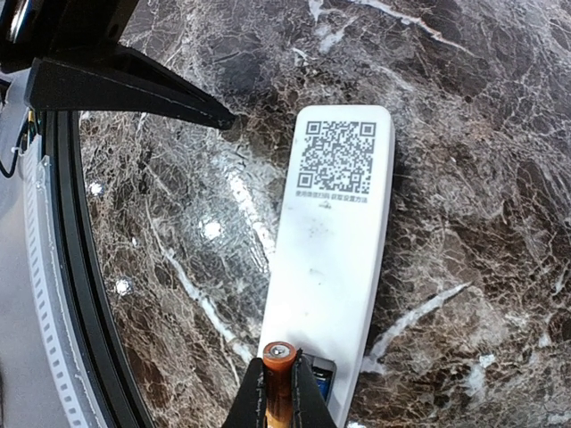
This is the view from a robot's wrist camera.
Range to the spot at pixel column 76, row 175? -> roughly 21.3 centimetres
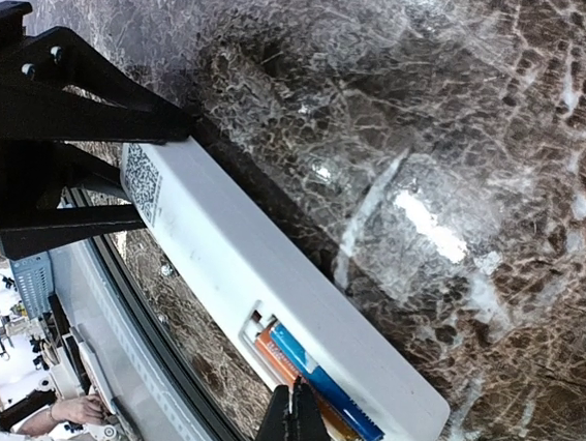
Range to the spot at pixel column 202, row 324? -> roughly 17.0 centimetres
